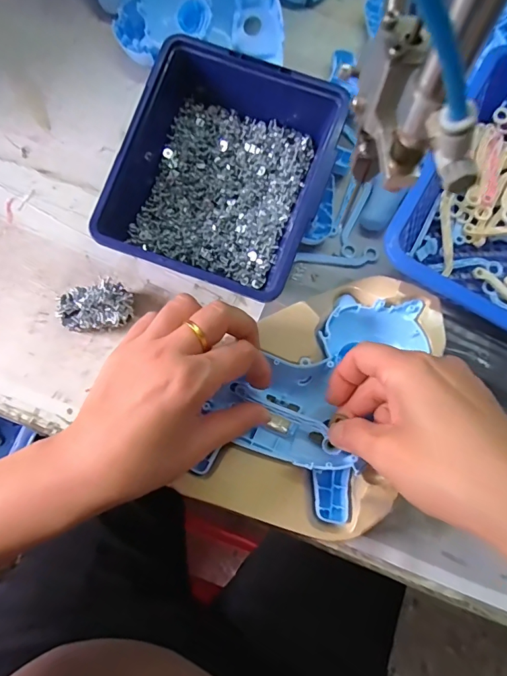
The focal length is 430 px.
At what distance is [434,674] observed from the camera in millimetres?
901

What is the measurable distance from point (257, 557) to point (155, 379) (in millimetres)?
313

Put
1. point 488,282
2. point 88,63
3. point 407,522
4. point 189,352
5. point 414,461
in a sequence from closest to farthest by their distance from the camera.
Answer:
point 414,461, point 189,352, point 407,522, point 488,282, point 88,63

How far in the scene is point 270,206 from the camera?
0.345 m

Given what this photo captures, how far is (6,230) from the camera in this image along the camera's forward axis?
14.19 inches

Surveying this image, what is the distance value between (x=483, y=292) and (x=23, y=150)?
409mm

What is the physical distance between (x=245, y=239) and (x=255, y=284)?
0.037m

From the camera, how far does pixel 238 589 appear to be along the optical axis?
44.8 cm

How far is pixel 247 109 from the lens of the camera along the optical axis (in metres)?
0.344

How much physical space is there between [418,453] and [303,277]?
190 millimetres

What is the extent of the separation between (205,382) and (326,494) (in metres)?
0.129

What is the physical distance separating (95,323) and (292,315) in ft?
0.497

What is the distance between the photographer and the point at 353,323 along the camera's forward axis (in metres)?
0.320

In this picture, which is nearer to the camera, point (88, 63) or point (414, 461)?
point (414, 461)

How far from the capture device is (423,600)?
93.9cm

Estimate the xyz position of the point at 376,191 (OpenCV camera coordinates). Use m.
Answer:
(0.106, -0.125, 0.370)

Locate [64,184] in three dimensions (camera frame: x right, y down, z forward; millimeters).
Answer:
(-162, -131, 370)

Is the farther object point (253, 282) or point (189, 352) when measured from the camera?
point (253, 282)

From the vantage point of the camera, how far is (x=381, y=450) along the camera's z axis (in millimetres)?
222

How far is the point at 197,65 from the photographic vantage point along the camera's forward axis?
33.5cm

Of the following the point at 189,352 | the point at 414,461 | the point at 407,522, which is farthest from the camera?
the point at 407,522

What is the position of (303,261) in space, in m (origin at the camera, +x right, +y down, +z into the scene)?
(0.042, -0.064, 0.361)
